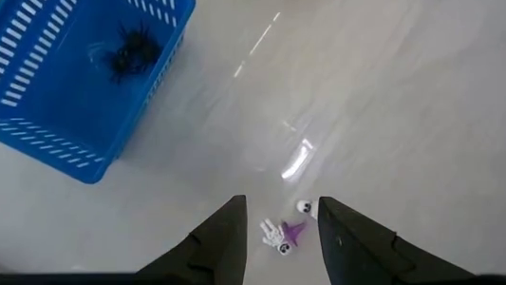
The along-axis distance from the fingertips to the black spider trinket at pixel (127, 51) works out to 17.9cm.
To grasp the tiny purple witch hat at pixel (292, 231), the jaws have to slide right.
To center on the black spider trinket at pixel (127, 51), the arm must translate left.
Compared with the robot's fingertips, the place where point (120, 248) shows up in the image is lower.
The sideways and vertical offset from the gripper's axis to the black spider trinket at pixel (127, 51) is 12.0cm to the left and 5.0cm up.
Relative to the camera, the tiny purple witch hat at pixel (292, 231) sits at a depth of 27.7cm.
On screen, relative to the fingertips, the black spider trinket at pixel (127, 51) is higher.
